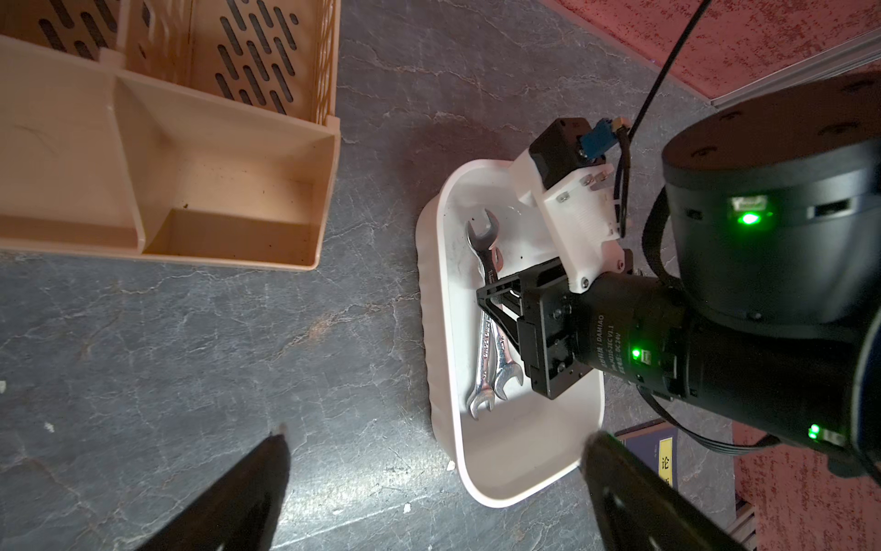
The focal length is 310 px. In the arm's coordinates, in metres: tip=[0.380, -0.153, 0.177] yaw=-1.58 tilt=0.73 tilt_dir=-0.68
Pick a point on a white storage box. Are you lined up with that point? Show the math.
White storage box: pixel (515, 450)
Spot straight below the gripper: (333, 359)
Error right in the picture ≈ 0.159 m
Error up in the picture ≈ -0.087 m
Picture right, in the arm's axes = (cos(yaw), sin(yaw)) = (cos(-1.58), sin(-1.58)) = (-0.009, -1.000)
Picture up, in the arm's axes = (-sin(yaw), cos(yaw)) = (1.000, -0.009)
Move = error right × picture right + error up × picture up = 0.159 × (-0.009, -1.000) + (-0.087) × (1.000, -0.009) = (-0.088, -0.158) m
Target = tip + move = (0.380, -0.153) + (-0.088, -0.158) = (0.292, -0.311) m
Distance to move = √((-0.088)² + (-0.158)²) = 0.181 m
Lined up (within 0.02 m)? 0.181 ≥ 0.02, so no
